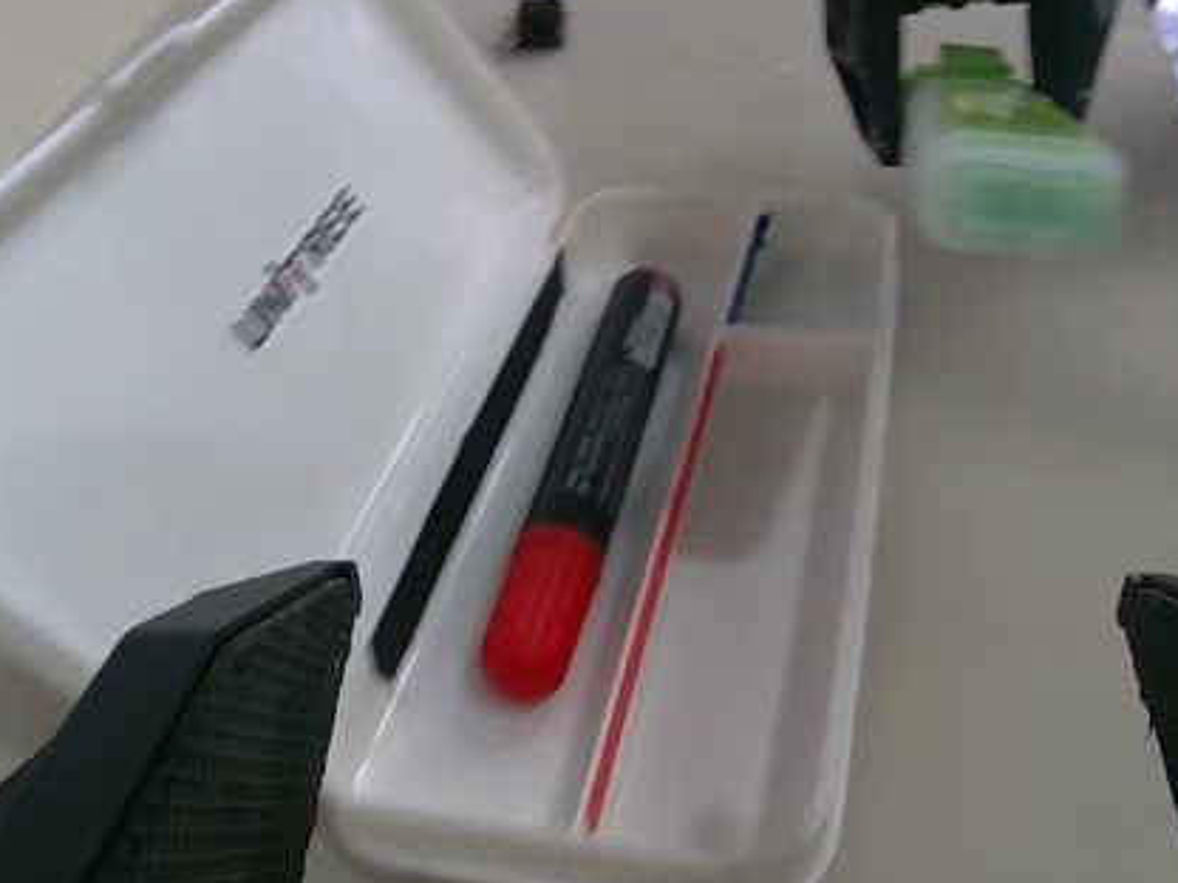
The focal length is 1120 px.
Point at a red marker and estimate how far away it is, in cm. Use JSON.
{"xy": [559, 558], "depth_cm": 22.0}
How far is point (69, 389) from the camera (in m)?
0.174
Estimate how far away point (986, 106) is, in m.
0.193
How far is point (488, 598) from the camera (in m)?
0.225
